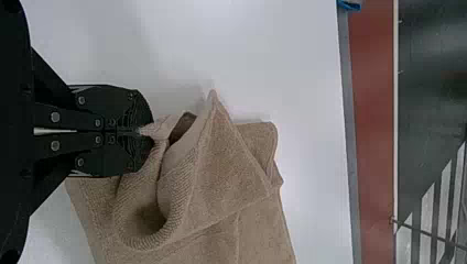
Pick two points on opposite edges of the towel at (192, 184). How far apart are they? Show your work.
Real size ≈ 27.2 cm
Opposite edges: (72, 202), (277, 173)
Size in the image = √((277 - 72)² + (202 - 173)²) = 207 px
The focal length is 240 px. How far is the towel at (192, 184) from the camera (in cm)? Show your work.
Distance = focal length × real size / size in the image = 240 × 27.2 / 207 = 31.5 cm
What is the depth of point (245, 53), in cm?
32.6
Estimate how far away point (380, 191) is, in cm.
265.5
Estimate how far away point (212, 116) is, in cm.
27.9
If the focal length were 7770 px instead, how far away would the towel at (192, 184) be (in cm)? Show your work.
Distance = focal length × real size / size in the image = 7770 × 27.2 / 207 = 1021.0 cm
